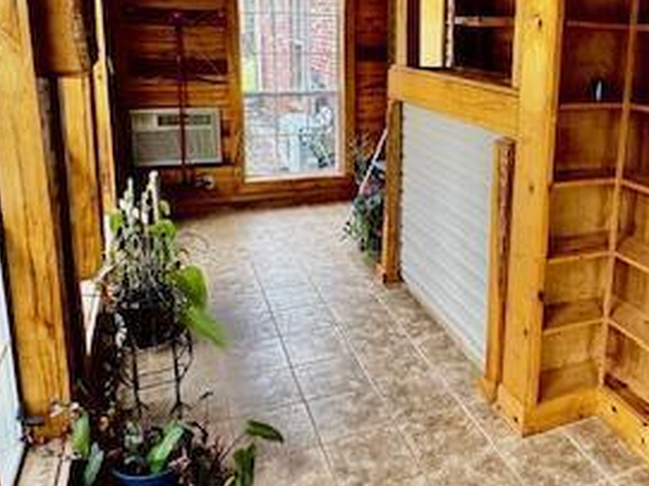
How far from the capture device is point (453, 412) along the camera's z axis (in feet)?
9.28

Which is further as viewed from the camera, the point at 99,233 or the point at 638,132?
the point at 99,233

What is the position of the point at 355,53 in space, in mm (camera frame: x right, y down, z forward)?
(323, -1818, 5685)

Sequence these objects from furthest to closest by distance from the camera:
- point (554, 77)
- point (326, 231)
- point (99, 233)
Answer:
point (326, 231)
point (99, 233)
point (554, 77)

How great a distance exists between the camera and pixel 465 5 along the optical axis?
312 cm

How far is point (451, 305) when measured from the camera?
11.1 ft

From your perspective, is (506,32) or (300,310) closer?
(506,32)

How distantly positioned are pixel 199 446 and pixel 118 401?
19.1 inches

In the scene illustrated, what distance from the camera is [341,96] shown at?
19.1 feet

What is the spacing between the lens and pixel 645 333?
2396mm

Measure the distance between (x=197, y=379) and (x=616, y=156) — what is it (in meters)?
2.25

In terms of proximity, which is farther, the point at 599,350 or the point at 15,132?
the point at 599,350

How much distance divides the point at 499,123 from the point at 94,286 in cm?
221

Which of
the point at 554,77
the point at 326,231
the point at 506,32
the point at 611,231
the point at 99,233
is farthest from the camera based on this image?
the point at 326,231

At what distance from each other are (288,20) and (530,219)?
13.1 feet

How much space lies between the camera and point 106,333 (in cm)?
361

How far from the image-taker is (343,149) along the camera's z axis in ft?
19.9

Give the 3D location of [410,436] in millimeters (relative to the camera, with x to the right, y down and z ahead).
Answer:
(399, 798, 2710)

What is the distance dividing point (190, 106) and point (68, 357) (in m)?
3.45

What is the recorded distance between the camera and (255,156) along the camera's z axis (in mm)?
5984

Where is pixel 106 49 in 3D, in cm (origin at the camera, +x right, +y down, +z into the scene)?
(-159, -152, 497)

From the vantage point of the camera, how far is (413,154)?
3.61 meters

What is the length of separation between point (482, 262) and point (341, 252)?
1924 mm
